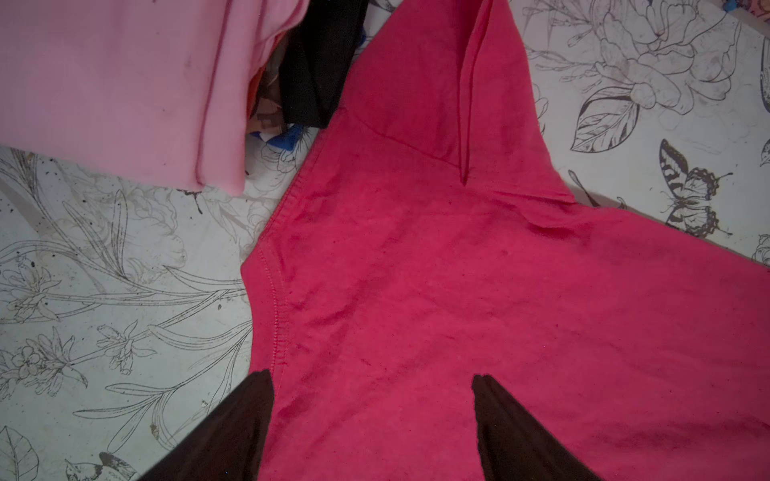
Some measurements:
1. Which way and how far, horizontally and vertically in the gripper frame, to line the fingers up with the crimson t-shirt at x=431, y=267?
Right: 4.7 centimeters, then down: 3.0 centimeters.
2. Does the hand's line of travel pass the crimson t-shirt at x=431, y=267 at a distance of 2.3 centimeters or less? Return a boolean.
False
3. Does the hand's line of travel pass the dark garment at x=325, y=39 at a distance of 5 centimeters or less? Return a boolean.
False
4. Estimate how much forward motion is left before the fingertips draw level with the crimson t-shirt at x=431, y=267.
11.8 centimeters.
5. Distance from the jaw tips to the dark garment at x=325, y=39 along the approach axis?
16.0 centimeters.
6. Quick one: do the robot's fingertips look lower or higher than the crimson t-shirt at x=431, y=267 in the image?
Lower.
